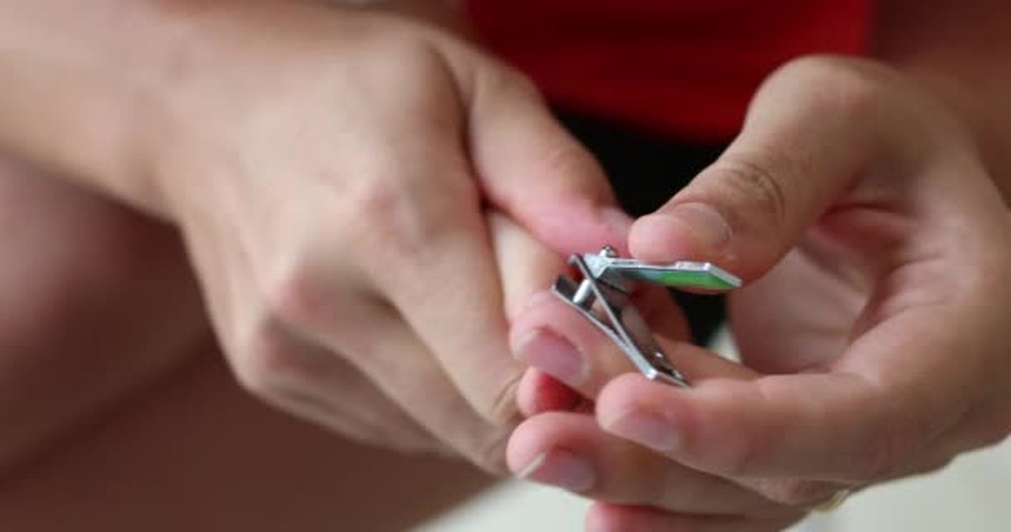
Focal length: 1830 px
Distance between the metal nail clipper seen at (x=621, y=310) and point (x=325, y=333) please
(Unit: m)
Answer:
0.100 metres
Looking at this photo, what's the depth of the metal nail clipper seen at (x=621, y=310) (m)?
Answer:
0.467 metres
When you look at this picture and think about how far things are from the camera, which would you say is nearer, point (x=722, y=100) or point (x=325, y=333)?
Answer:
point (x=325, y=333)
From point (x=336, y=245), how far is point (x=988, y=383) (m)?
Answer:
0.179 metres
